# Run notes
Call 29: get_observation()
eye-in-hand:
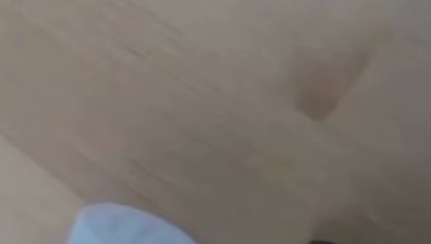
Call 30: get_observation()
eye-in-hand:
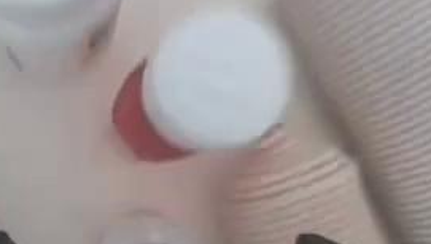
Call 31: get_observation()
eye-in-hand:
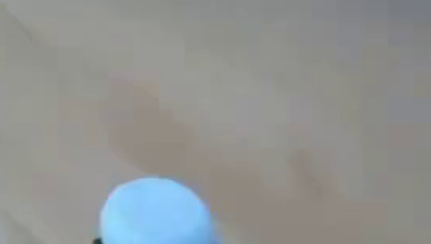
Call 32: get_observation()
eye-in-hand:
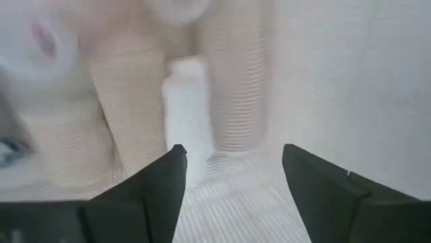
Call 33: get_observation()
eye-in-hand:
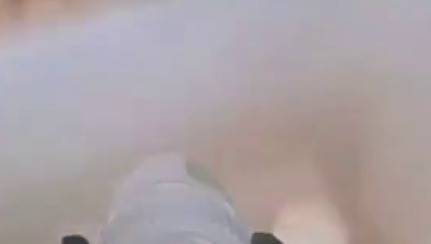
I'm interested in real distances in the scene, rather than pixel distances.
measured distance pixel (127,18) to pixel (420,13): 15.9 cm
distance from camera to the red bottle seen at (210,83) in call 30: 12.2 cm
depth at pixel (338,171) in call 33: 38.4 cm
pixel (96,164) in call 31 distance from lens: 34.2 cm
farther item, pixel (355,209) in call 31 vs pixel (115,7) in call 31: pixel (115,7) in call 31
